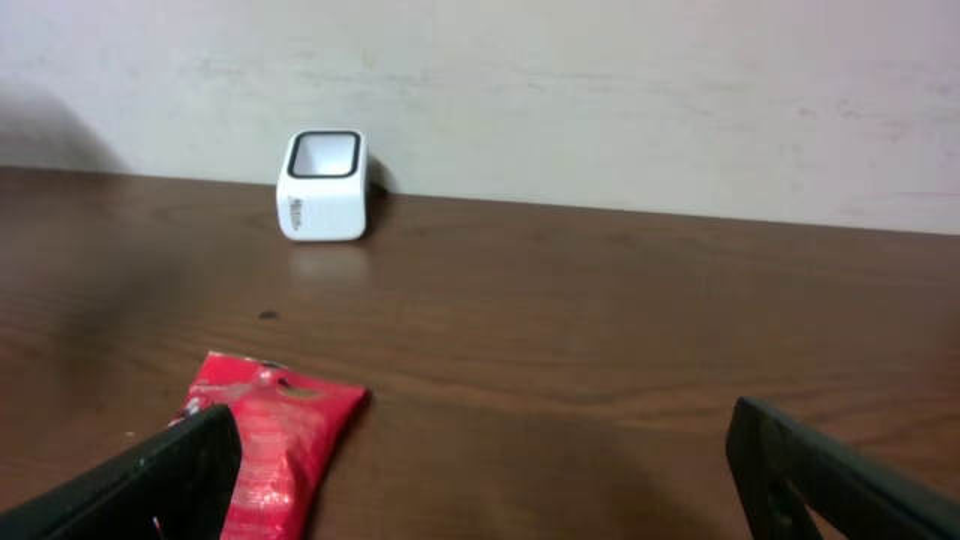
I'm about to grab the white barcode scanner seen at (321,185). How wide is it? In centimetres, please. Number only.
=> 8.6
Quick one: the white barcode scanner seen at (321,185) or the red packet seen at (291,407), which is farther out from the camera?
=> white barcode scanner
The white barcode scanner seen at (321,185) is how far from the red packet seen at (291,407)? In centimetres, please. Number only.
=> 26.6
